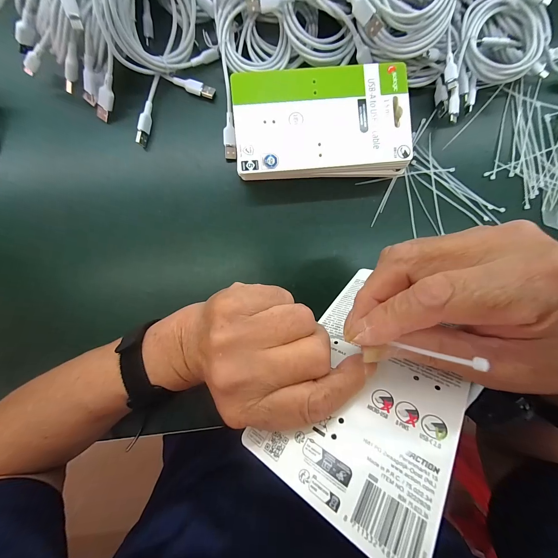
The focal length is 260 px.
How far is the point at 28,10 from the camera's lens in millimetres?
223

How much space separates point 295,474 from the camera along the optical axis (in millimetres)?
131

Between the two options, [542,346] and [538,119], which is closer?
[542,346]

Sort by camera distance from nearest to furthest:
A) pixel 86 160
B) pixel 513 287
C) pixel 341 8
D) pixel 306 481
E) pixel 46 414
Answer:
1. pixel 513 287
2. pixel 306 481
3. pixel 46 414
4. pixel 341 8
5. pixel 86 160

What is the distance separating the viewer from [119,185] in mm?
288

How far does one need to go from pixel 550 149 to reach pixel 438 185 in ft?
0.445

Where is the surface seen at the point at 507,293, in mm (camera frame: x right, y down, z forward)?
(89, 6, 99)

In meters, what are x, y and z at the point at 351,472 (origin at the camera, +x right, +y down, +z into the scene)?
(0.035, 0.094, 0.125)

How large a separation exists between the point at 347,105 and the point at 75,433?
393 mm

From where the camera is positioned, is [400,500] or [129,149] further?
[129,149]

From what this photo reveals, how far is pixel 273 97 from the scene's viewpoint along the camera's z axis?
252 millimetres

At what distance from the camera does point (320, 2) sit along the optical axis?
0.790 feet

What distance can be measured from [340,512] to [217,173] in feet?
0.994

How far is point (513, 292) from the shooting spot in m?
0.099

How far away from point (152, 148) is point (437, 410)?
351 millimetres

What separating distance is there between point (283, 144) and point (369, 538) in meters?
0.287

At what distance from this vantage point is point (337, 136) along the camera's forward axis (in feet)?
0.845

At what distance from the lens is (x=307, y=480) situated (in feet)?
0.418

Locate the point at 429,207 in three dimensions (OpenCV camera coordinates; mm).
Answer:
(177, -85, 300)

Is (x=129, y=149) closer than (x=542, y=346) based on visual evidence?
No

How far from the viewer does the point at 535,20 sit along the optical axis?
243 mm

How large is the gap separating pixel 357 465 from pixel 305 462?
0.026 meters

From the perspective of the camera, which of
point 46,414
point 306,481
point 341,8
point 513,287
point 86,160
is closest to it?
point 513,287
